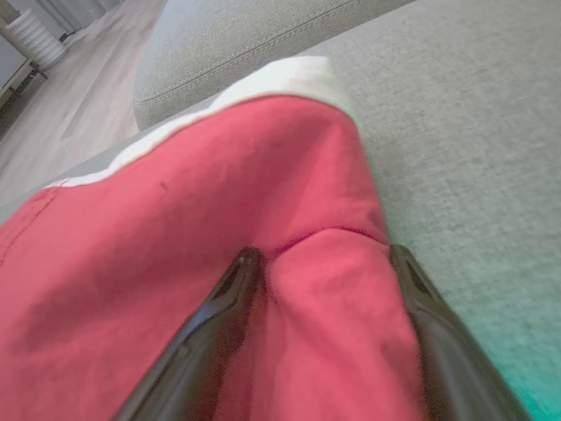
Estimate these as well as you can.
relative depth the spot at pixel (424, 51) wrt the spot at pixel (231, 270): 0.06 m
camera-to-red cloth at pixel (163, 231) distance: 0.09 m
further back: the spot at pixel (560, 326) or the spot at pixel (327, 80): The spot at pixel (327, 80)
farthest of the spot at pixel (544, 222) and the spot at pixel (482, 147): The spot at pixel (482, 147)
